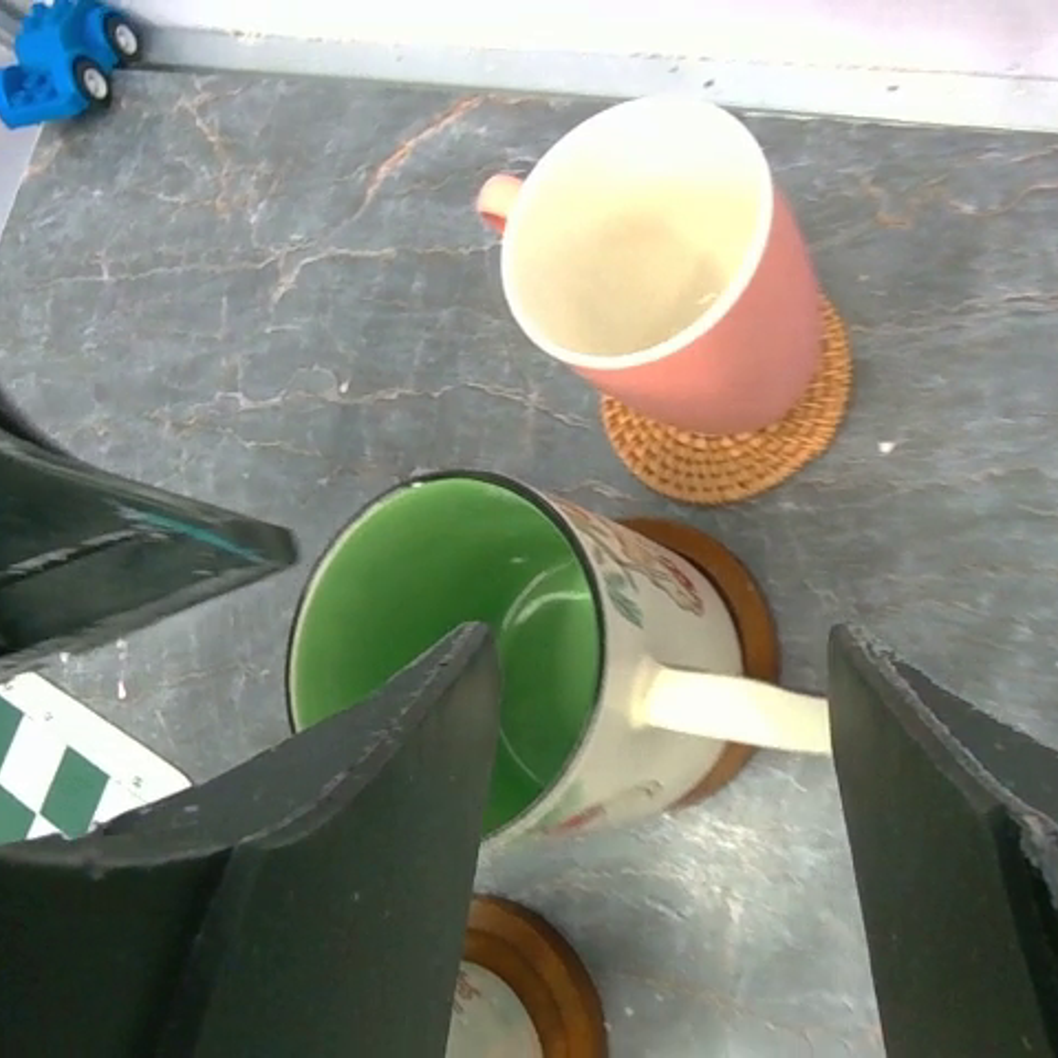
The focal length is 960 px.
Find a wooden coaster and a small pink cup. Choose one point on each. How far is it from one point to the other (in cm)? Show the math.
Wooden coaster: pixel (516, 946), depth ~ 34.5 cm
Small pink cup: pixel (660, 285), depth ~ 33.8 cm
Gap in the image plane ~ 24.4 cm
Depth gap = 34.5 - 33.8 = 0.7 cm
Straight-line distance = sqrt(gap in the image plane**2 + depth gap**2) = sqrt(24.4**2 + 0.7**2) = 24.4 cm
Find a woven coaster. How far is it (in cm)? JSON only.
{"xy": [706, 468], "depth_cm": 35.7}
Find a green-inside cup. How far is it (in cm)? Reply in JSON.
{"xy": [459, 552], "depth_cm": 28.6}
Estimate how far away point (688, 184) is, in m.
0.290
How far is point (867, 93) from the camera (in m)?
0.372
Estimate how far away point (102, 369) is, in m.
0.511
